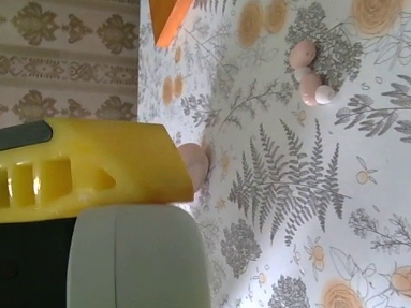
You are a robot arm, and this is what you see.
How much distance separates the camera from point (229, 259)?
41.1 cm

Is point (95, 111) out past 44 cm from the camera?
Yes

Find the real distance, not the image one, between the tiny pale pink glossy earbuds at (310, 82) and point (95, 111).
54.7 cm

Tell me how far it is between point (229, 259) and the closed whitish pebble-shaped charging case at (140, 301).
35.1 cm

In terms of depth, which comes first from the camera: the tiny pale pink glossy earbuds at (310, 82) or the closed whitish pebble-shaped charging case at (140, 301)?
The closed whitish pebble-shaped charging case

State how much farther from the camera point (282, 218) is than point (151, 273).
25.7 cm

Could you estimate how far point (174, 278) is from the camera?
7.4 cm

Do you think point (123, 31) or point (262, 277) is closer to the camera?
Point (262, 277)

